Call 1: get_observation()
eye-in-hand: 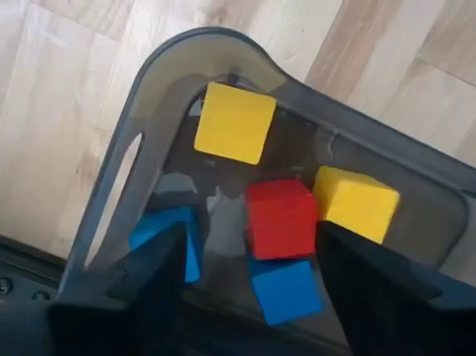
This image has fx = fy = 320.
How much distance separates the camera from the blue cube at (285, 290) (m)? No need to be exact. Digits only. 0.16
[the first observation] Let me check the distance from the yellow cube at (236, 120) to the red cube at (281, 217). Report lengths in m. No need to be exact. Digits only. 0.05
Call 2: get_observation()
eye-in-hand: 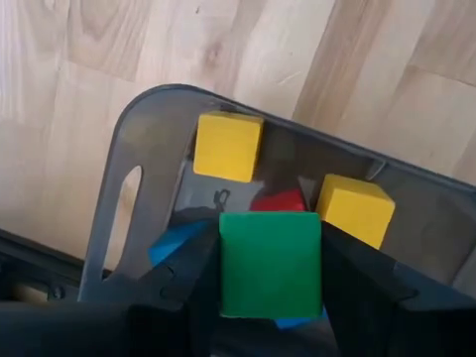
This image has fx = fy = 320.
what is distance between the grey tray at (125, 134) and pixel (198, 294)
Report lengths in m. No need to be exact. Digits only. 0.15
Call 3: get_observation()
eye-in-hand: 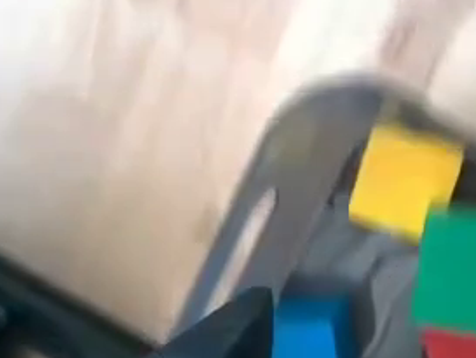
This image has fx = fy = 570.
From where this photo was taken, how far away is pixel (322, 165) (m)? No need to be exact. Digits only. 0.22
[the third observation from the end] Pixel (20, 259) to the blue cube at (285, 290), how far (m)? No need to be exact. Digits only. 0.14
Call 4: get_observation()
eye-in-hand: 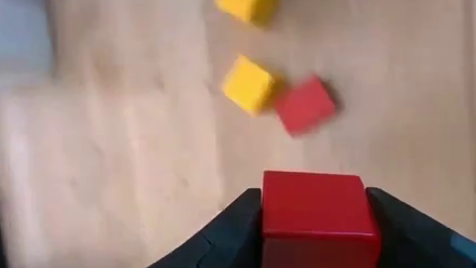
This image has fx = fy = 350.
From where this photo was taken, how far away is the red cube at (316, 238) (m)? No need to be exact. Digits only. 0.08
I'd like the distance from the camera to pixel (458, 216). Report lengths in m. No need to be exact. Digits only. 0.22
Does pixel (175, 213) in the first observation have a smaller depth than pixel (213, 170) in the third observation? yep
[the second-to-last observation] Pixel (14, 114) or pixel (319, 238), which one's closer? pixel (319, 238)
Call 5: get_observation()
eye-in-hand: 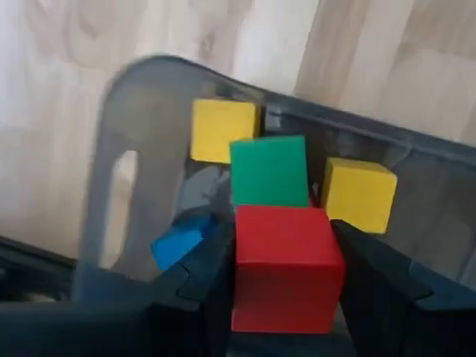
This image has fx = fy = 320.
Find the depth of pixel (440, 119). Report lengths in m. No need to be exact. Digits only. 0.17
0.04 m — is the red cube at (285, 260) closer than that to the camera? nope
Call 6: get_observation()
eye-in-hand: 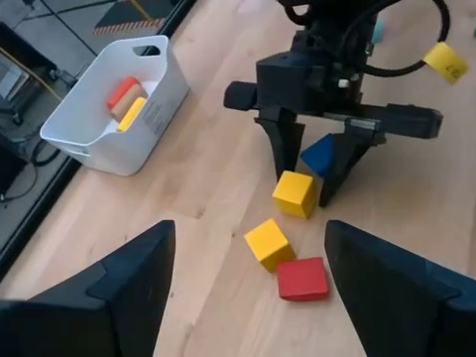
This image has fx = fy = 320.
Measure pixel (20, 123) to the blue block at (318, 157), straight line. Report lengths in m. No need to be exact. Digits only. 3.02
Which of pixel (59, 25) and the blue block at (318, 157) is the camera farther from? pixel (59, 25)
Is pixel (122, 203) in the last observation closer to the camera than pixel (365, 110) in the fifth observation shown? nope
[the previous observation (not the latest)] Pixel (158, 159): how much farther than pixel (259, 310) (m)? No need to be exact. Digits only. 0.11
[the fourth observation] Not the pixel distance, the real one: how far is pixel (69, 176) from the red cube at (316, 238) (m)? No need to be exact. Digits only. 0.35
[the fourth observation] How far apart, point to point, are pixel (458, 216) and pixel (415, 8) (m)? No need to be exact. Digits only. 0.14
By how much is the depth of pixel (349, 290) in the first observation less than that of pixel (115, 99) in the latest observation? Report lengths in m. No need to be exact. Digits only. 0.41
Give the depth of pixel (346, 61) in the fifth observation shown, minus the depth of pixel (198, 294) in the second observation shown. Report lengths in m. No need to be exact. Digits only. 0.10
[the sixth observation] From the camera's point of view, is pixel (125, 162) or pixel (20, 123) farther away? pixel (20, 123)
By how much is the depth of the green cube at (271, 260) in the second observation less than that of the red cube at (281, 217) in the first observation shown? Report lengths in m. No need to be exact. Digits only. 0.06
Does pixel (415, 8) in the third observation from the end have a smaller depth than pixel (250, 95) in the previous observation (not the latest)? nope
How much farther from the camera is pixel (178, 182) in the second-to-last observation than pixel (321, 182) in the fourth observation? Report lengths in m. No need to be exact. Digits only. 0.10
